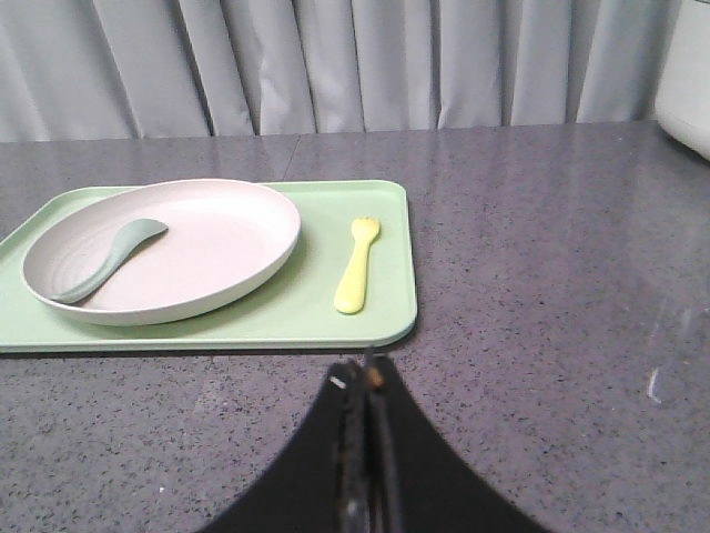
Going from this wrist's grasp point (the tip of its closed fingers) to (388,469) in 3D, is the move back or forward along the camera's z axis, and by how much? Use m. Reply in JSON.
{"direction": "back", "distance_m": 0.042}

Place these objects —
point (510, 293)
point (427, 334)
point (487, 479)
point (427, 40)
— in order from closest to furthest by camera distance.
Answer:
point (487, 479)
point (427, 334)
point (510, 293)
point (427, 40)

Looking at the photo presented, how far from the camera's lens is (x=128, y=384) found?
36.0 cm

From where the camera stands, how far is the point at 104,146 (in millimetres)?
782

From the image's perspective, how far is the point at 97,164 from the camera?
0.717 m

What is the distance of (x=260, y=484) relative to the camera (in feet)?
0.235

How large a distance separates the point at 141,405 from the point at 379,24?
55.4 centimetres

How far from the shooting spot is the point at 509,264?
0.459 metres

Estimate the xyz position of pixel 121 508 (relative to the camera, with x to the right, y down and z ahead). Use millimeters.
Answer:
(-118, 130, 283)

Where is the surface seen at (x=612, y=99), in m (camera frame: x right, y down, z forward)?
(0.352, -0.207, 0.741)

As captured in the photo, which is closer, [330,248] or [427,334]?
[427,334]

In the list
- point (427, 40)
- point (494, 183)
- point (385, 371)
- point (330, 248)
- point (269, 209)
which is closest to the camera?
point (385, 371)

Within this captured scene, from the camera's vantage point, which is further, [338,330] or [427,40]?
[427,40]

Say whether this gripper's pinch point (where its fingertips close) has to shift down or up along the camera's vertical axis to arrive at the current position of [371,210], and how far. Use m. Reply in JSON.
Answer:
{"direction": "up", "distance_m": 0.076}

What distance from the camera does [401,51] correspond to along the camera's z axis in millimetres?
731

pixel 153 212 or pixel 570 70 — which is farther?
pixel 570 70

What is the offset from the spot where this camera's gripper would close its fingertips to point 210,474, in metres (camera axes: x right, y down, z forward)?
(-0.079, 0.087, 0.181)

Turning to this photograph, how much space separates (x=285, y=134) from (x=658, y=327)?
1.815 ft

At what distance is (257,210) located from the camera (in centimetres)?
53.7

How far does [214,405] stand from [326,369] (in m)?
0.074

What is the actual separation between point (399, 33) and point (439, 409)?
21.48 inches

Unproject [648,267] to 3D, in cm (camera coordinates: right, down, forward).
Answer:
(23.9, 1.1, 44.4)

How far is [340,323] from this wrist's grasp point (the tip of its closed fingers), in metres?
0.284

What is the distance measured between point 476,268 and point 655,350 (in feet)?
0.472

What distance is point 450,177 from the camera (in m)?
0.624

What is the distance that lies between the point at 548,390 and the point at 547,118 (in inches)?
20.82

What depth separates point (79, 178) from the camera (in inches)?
26.69
